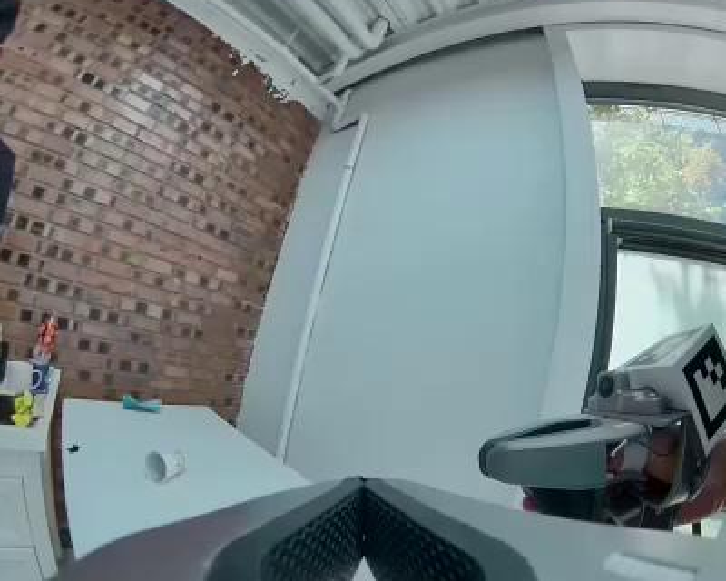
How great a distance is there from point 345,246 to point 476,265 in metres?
0.568

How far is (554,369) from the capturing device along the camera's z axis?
56.6 centimetres

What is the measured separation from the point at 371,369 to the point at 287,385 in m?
0.447

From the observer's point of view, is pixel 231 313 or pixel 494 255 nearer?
pixel 494 255

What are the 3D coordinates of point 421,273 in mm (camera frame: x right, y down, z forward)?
(201, -62, 939)

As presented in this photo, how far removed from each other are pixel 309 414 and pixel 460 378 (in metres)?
0.619

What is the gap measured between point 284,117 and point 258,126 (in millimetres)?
194

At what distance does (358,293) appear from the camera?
1.066 m

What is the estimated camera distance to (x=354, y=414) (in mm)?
895

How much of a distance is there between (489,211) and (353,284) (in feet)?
1.845

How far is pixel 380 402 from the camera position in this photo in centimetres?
85.9

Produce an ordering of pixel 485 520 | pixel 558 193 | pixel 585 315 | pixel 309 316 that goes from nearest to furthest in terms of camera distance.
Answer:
pixel 485 520 → pixel 585 315 → pixel 558 193 → pixel 309 316

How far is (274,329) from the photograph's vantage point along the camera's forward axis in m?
1.301

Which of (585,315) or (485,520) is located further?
(585,315)

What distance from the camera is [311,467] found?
3.010 ft

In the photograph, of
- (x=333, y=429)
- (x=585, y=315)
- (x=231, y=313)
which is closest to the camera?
(x=585, y=315)

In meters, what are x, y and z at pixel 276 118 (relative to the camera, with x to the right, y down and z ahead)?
(-0.469, -0.971, 1.430)

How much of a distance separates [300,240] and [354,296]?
20.57 inches

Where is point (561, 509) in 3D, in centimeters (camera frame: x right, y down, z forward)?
(16.5, 16.9, 14.7)

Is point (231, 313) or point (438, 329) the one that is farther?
point (231, 313)

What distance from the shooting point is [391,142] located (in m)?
1.266

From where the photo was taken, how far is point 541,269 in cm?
71.9

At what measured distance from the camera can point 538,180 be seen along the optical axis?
812 millimetres
